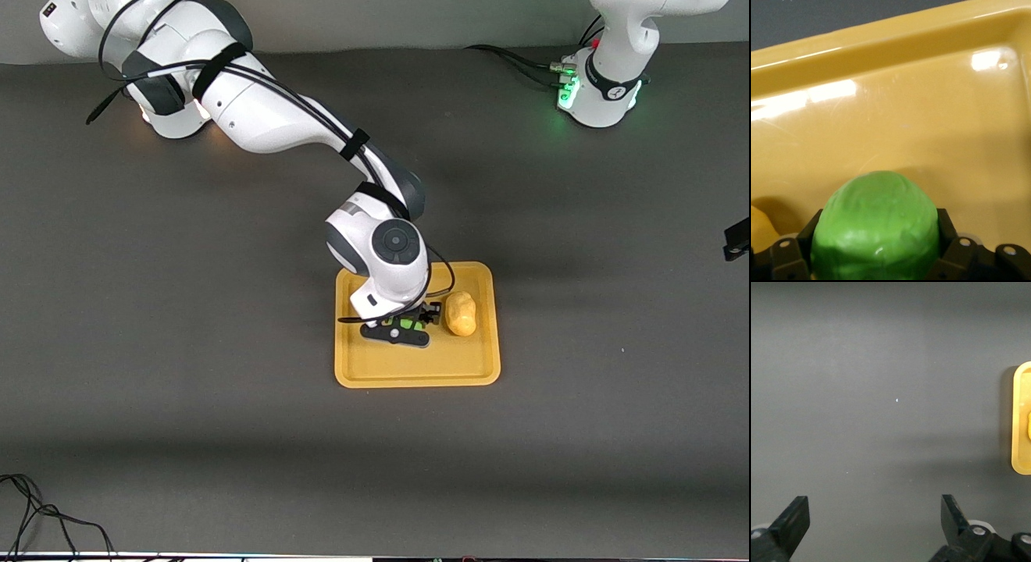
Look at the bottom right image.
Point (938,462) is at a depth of 0.562 m.
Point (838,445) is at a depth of 0.556 m.
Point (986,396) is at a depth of 0.536 m.
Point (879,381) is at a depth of 0.531 m.
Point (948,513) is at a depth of 0.129 m.
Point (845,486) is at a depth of 0.573 m.
